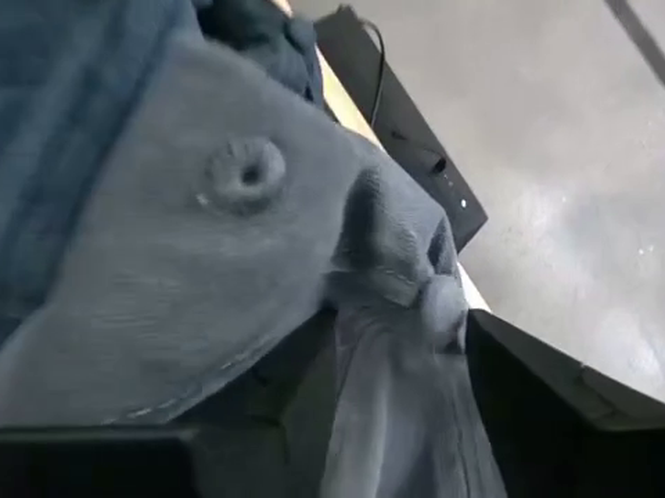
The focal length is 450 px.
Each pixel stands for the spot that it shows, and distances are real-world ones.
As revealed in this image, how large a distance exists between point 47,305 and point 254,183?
49mm

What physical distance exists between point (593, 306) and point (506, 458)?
135.9cm

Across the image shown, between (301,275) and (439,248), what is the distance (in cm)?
4.0

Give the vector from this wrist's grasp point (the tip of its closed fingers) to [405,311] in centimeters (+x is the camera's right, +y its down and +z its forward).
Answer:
(-0.1, -0.3, 0.3)

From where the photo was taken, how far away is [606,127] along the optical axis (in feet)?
4.361

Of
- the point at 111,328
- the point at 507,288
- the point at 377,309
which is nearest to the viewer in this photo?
the point at 111,328

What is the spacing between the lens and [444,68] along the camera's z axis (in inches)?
51.88

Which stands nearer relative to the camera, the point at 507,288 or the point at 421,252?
the point at 421,252

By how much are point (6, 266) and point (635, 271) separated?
4.949 ft

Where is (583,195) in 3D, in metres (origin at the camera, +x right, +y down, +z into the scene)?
(0.752, -0.159, 1.284)

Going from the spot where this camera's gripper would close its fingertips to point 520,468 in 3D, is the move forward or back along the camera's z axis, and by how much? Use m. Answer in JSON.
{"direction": "back", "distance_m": 0.032}

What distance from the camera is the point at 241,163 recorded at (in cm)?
9.2

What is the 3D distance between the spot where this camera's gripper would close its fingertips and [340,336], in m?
0.017

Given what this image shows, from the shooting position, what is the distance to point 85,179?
9.5cm

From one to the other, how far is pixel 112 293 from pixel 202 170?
0.030m

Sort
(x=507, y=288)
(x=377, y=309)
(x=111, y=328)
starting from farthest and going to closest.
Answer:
(x=507, y=288) → (x=377, y=309) → (x=111, y=328)

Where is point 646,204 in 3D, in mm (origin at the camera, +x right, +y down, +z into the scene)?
(961, -138, 1297)

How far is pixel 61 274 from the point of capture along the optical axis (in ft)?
0.316

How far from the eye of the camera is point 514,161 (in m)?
1.286

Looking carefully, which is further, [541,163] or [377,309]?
[541,163]

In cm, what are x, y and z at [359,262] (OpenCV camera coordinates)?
(0.7, 0.3, 10.6)

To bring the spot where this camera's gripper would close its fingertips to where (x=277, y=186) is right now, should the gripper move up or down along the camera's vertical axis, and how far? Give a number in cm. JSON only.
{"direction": "up", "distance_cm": 3.2}

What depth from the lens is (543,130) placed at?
131.1 centimetres

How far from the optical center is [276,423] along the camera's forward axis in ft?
0.191

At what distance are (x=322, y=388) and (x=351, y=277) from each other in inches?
1.27

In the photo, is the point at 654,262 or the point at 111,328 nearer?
the point at 111,328

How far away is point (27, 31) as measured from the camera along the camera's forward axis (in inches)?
4.56
